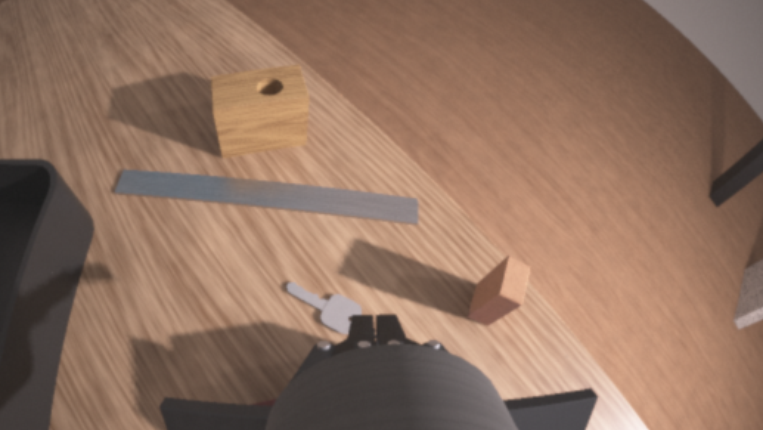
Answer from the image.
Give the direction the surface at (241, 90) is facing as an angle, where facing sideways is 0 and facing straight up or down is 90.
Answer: around 90 deg
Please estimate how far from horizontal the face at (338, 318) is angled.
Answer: around 0 deg
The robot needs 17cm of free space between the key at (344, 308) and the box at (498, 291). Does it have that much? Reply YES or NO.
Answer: NO
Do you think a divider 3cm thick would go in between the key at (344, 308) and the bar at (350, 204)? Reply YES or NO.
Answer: YES
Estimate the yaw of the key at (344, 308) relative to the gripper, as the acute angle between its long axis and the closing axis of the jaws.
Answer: around 27 deg
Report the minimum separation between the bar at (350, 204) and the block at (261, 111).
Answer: around 2cm
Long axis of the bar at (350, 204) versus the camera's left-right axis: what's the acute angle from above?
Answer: around 1 deg
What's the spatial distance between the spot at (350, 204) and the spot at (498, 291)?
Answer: around 13cm
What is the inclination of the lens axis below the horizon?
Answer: around 57 deg
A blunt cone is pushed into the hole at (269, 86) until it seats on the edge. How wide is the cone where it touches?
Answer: around 2cm
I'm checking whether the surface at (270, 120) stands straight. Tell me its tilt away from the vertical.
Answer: around 0 deg
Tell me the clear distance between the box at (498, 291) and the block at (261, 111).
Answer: around 18cm
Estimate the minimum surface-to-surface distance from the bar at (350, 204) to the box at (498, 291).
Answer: around 6cm
